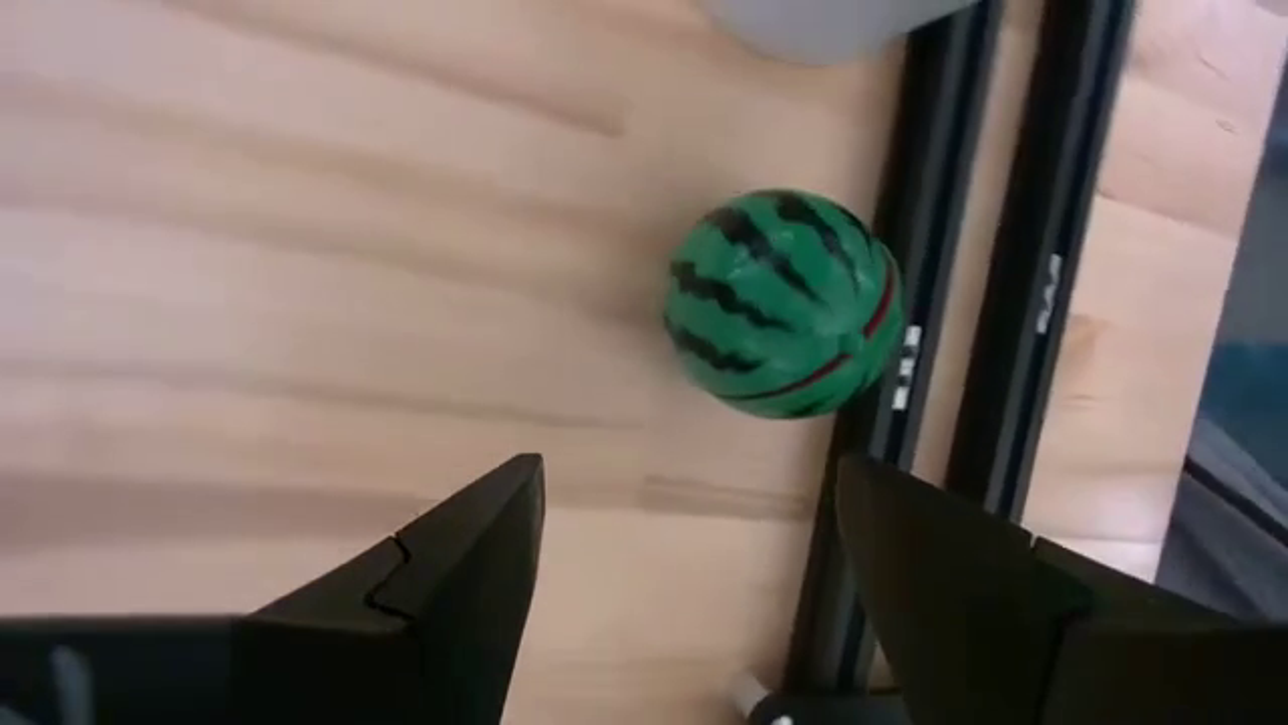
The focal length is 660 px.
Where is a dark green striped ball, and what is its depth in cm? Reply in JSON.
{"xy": [781, 303], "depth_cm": 15.5}
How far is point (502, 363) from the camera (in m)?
0.189
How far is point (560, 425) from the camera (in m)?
0.197
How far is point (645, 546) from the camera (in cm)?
21.0
